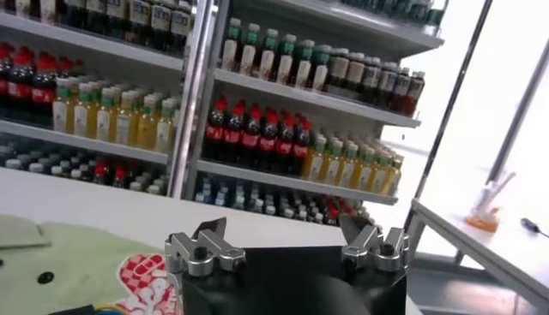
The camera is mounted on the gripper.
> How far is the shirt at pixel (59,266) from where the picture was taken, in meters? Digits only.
0.339
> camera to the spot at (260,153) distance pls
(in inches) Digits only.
45.6
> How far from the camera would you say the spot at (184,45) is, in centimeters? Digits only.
106.2
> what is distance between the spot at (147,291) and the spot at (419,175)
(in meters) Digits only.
1.845
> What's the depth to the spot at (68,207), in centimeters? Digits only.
46.7
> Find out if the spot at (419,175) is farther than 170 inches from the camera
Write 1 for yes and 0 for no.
0
